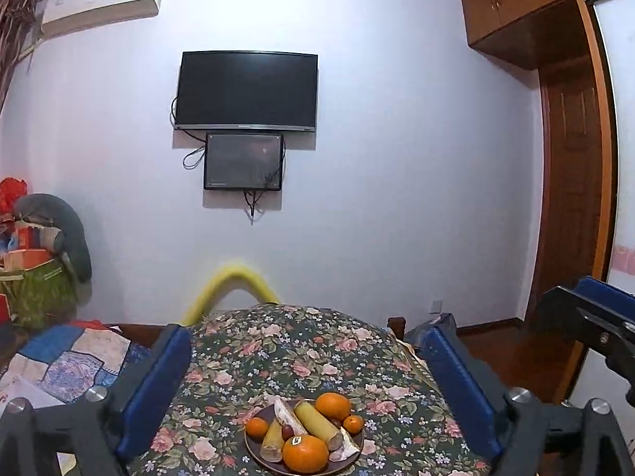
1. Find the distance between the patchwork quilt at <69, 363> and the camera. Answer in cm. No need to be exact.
It's roughly 77 cm from the lens.
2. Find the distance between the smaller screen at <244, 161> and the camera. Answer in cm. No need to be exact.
It's roughly 154 cm from the lens.
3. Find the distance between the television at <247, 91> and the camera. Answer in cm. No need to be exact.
It's roughly 149 cm from the lens.
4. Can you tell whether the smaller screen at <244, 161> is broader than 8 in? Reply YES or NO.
YES
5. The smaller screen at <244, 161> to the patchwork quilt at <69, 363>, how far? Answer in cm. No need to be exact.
My estimate is 120 cm.
